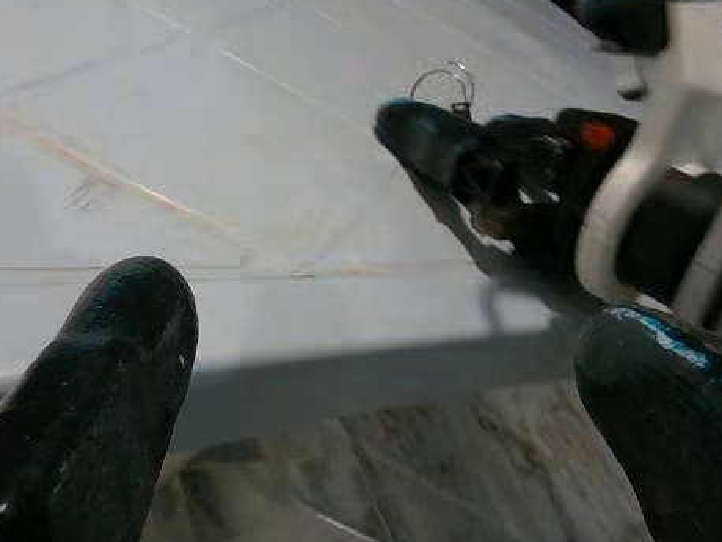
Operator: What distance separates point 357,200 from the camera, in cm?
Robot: approximately 24.8cm
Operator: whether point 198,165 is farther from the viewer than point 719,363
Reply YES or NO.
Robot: YES
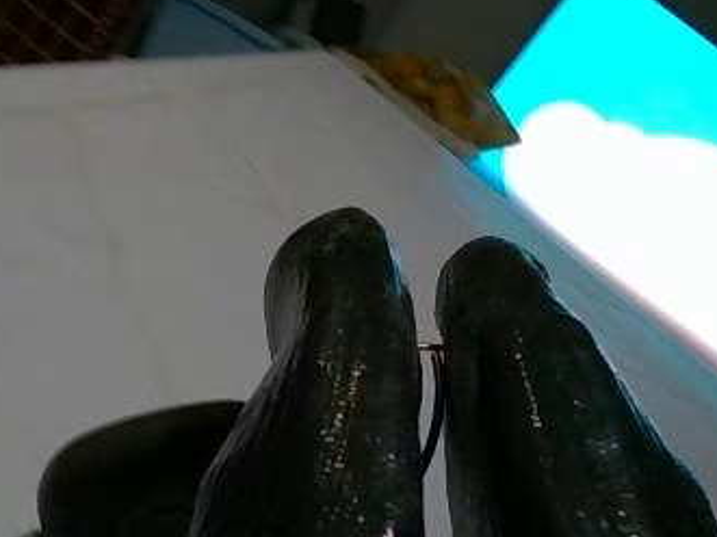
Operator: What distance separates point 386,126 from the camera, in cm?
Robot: approximately 85.6cm
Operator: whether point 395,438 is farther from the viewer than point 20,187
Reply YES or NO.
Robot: NO
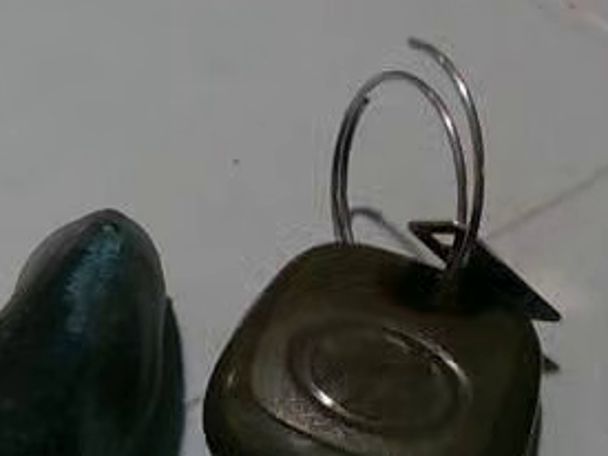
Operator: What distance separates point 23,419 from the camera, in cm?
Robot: approximately 6.6cm
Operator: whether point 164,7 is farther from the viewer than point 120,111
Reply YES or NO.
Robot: YES
